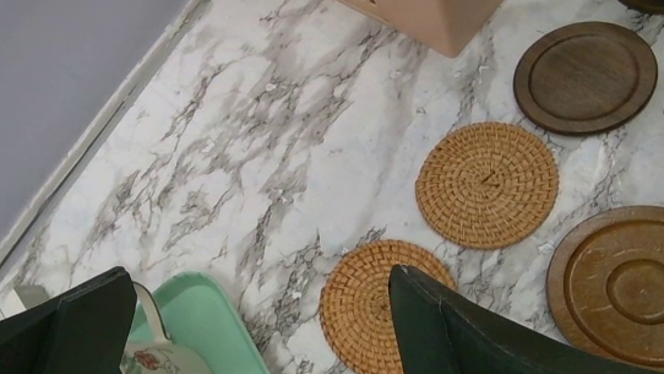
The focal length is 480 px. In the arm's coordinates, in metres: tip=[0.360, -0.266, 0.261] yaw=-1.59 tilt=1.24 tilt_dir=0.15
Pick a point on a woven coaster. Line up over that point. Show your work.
Woven coaster: at (488, 183)
Where the gripper would land: (410, 336)
Error right in the image: about 0.068 m
Error up in the image: about 0.107 m
Image right, in the arm's axes = (cos(yaw), sin(yaw)) = (cos(-1.59), sin(-1.59)) = (-0.019, -1.000)
Image up, in the arm's axes = (-sin(yaw), cos(yaw)) = (1.000, -0.019)
Move = error right * image right + error up * image up = 0.068 * (-0.019, -1.000) + 0.107 * (1.000, -0.019) = (0.106, -0.070) m
Target = tip + move = (0.360, -0.266) + (0.106, -0.070) = (0.466, -0.336) m
Distance to move = sqrt(0.106^2 + (-0.070)^2) = 0.127 m
Lined up already (within 0.02 m)? 0.127 >= 0.02, so no
